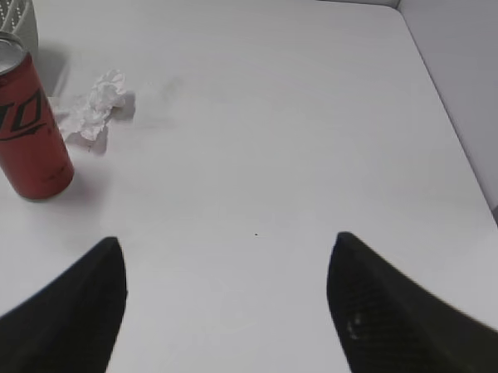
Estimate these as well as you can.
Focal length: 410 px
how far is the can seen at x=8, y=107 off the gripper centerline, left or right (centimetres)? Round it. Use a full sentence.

Centering the tool tip on the can seen at x=8, y=107 calls for a sideways translation of 15 cm to the left.

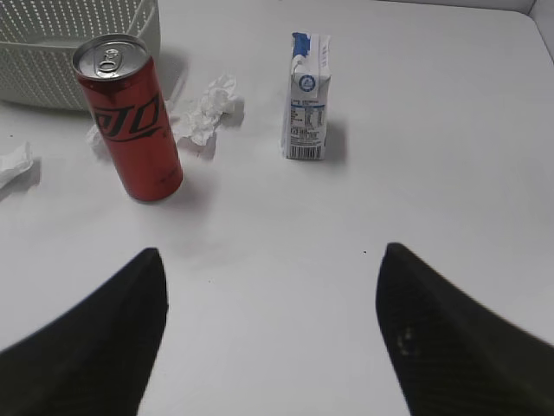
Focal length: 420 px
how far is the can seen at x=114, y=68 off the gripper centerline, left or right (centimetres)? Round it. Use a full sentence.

Centering the tool tip on the can seen at x=114, y=68 calls for a sideways translation of 11 cm to the left.

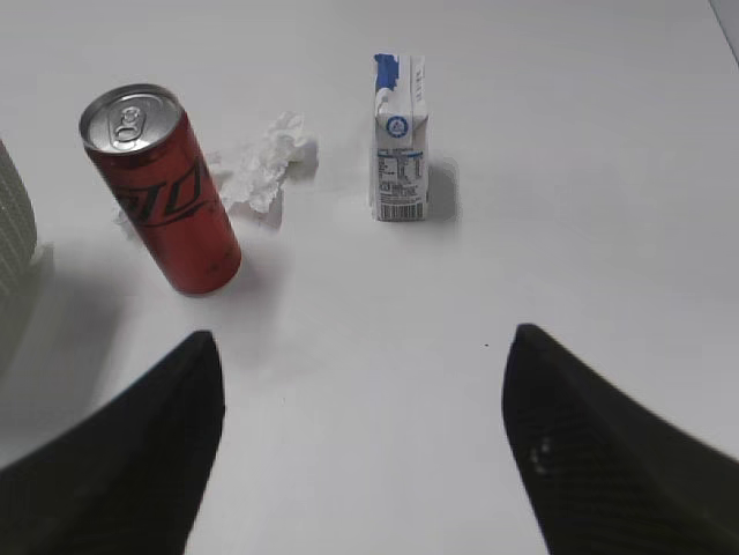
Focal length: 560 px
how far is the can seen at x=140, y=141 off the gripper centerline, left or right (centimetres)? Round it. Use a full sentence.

Centering the tool tip on the can seen at x=140, y=141 calls for a sideways translation of 11 cm to the left.

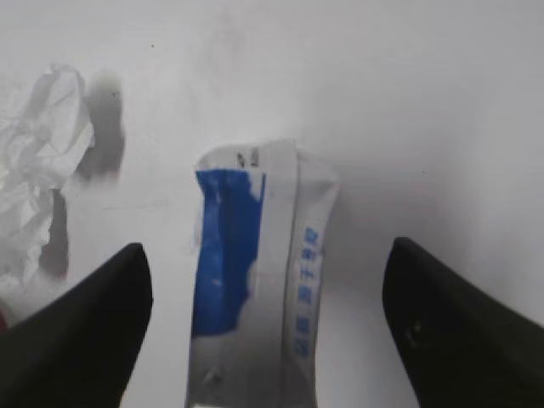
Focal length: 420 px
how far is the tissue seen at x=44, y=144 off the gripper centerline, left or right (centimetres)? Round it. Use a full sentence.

Centering the tool tip on the tissue seen at x=44, y=144 calls for a sideways translation of 9 cm to the left.

